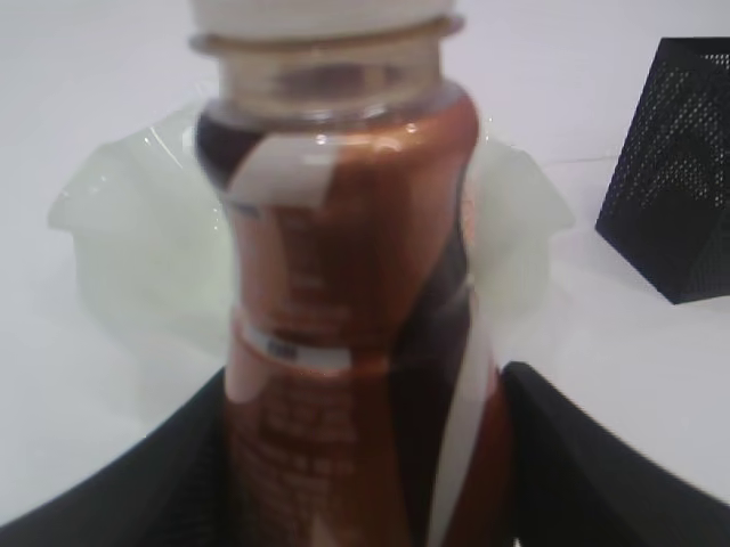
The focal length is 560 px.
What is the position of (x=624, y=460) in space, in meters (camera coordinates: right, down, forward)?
(0.037, 0.029, 0.081)

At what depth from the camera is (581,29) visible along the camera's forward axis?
690 mm

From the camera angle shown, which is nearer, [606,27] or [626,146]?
[626,146]

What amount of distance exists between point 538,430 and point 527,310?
0.190 m

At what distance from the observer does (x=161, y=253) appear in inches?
10.46

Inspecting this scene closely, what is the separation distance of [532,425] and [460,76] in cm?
48.9

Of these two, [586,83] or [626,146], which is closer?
[626,146]

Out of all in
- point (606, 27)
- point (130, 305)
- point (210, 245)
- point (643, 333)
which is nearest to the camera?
point (130, 305)

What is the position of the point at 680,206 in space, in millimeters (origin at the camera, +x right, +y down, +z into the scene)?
(152, -23, 274)

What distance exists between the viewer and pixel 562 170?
39.7 centimetres

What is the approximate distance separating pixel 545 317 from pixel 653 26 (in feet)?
2.010

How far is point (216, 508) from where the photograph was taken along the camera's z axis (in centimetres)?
9.4

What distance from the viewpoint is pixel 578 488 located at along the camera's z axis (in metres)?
0.077

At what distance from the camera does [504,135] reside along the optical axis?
438mm

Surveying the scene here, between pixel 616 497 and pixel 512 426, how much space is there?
0.034 metres

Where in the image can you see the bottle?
(341, 261)

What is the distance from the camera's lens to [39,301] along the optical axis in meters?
0.267

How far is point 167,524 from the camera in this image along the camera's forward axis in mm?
72
